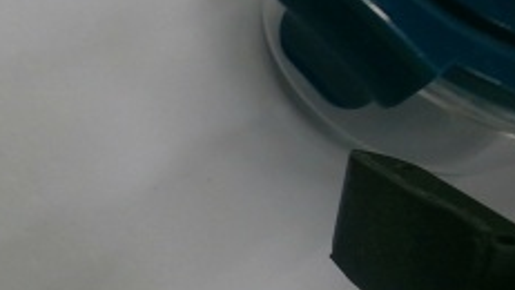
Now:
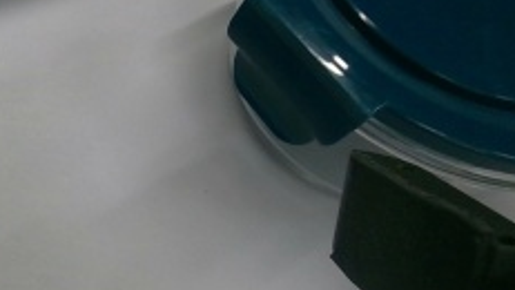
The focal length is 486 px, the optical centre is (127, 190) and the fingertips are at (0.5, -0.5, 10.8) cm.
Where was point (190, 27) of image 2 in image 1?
out of view
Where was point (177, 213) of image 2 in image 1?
[200, 196]
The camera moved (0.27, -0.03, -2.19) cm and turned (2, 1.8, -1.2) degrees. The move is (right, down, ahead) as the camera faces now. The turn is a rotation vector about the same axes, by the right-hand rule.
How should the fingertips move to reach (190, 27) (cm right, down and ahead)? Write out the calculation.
In image 1: out of view, so can't triangulate
Depth: about 22.5 cm
Right of the camera = (x - centre x) * depth / focal length = (190 - 127) * 22.5 / 486 = 2.9 cm
Down from the camera = (y - centre y) * depth / focal length = (27 - 190) * 22.5 / 486 = -7.5 cm
Offset = (right, down, depth) - fingertips = (2.9, -7.5, 22.5) - (0.5, -0.5, 10.8) = (2.4, -7.0, 11.7) cm
Would the fingertips close on that exact spot? no
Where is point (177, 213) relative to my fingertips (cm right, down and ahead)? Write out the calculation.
In image 1: (200, 196)
Lens distortion: small
With the camera's turn undone = (200, 196) rotated by (-2, -1.8, 1.2) degrees = (184, 214)
Parallax in x = 184 - 177 = 7 px, too small to triangulate
Depth: about 18.1 cm
Right of the camera = (x - centre x) * depth / focal length = (177 - 127) * 18.1 / 486 = 1.9 cm
Down from the camera = (y - centre y) * depth / focal length = (213 - 190) * 18.1 / 486 = 0.9 cm
Offset = (right, down, depth) - fingertips = (1.9, 0.9, 18.1) - (0.5, -0.5, 10.8) = (1.4, 1.4, 7.3) cm
Would the fingertips close on that exact spot? no
